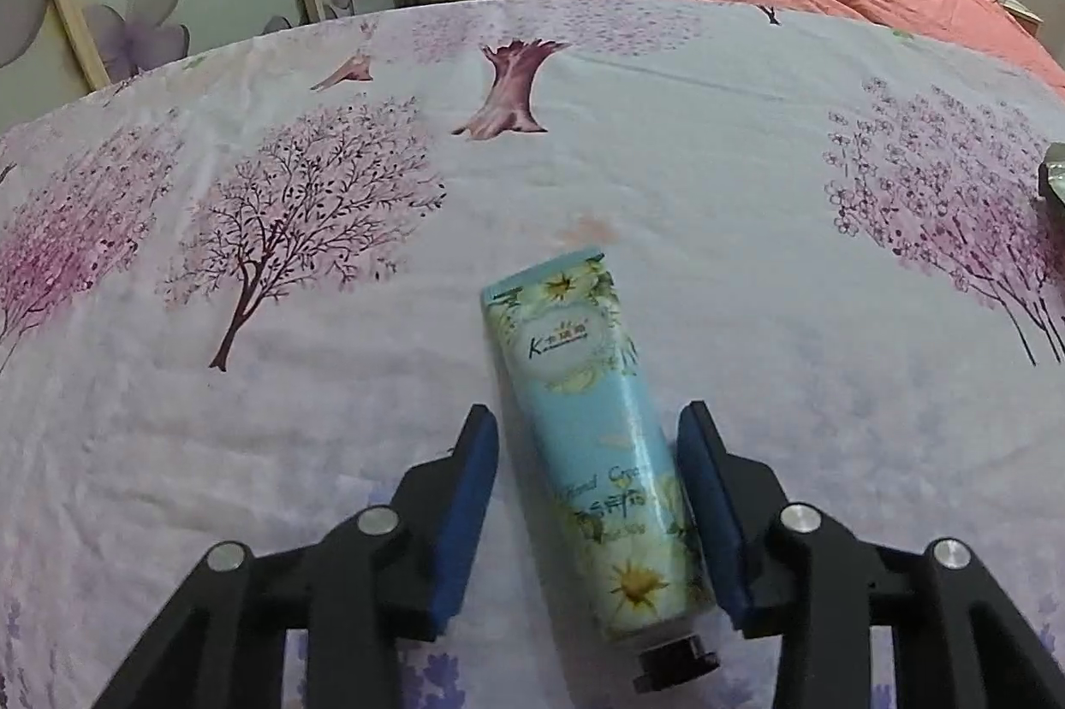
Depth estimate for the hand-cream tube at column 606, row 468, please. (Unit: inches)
4.0 in
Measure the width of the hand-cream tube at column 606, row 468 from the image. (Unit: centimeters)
2.6 cm
